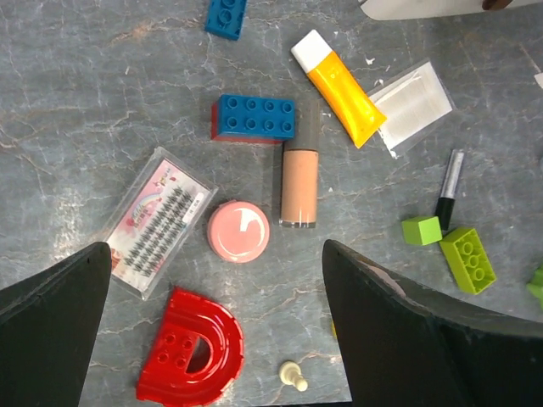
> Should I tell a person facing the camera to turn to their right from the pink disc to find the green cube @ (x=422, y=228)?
no
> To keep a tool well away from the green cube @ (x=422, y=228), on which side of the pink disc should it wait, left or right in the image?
left
